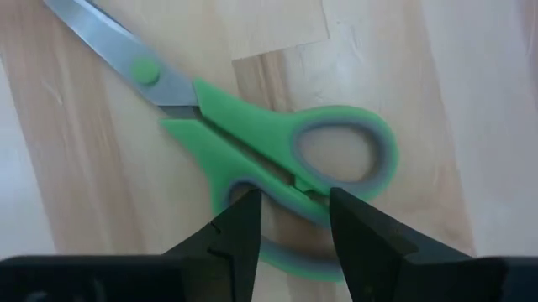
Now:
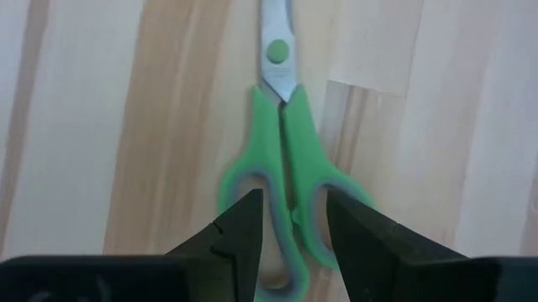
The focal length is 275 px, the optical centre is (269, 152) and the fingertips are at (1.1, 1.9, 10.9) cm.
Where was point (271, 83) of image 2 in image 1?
[168, 103]
